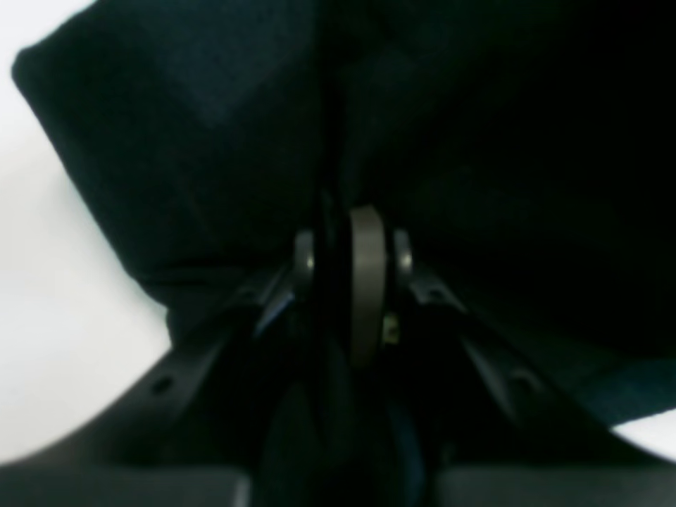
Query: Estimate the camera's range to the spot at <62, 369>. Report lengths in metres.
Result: 0.119
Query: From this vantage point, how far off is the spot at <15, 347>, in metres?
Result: 0.121
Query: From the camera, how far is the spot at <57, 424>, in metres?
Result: 0.119
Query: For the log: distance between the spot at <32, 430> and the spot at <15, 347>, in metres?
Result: 0.026
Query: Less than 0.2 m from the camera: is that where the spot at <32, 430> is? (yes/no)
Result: yes
